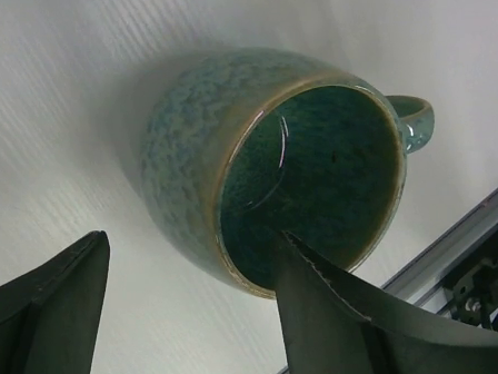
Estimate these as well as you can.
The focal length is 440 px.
Prompt: Is the speckled teal-green ceramic mug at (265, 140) within 4 cm of the gripper's line of approach? True or false?
Response: false

Prompt: Need to know: does aligning with the handle require a leftward move of the jaws? True or false?
Response: false

Prompt: How far ahead of the fingertips, along the approach axis, is the handle in centimeters? Roughly is fine. Just the number.
Response: 7

